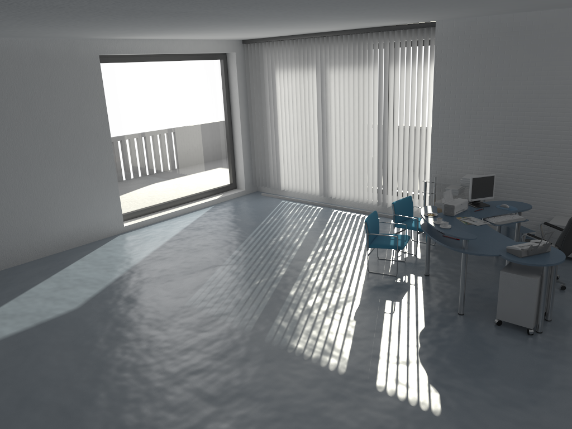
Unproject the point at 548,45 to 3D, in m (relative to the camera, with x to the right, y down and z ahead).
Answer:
(3.47, -2.23, 6.54)

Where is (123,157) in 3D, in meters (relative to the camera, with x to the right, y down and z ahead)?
(-2.89, -1.02, 8.80)

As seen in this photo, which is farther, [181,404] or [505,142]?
[505,142]

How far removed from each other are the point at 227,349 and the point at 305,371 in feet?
2.86

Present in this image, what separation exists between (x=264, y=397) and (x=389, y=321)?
1752 mm

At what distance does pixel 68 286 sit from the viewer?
6.54 metres

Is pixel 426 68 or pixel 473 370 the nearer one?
pixel 473 370

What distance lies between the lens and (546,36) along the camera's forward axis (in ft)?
21.4

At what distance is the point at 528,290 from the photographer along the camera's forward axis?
4812 millimetres

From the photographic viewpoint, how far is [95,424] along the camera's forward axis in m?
3.95

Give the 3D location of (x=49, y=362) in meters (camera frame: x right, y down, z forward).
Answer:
(-2.31, 1.45, 4.83)

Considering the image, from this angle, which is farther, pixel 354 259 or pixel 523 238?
pixel 354 259

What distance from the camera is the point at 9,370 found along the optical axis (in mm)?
4731

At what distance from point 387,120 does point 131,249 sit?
4.77 meters

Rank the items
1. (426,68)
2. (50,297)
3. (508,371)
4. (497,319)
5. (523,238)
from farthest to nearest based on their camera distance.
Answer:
(426,68) > (50,297) > (523,238) > (497,319) > (508,371)

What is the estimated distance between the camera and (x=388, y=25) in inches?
314

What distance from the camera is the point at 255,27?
7.04 meters

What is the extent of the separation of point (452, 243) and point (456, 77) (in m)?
3.26

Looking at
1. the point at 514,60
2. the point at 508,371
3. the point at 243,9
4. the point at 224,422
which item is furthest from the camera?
the point at 514,60

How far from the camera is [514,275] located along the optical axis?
16.0ft

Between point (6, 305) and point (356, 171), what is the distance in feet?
19.5

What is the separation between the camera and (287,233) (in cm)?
820

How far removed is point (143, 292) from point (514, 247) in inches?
170
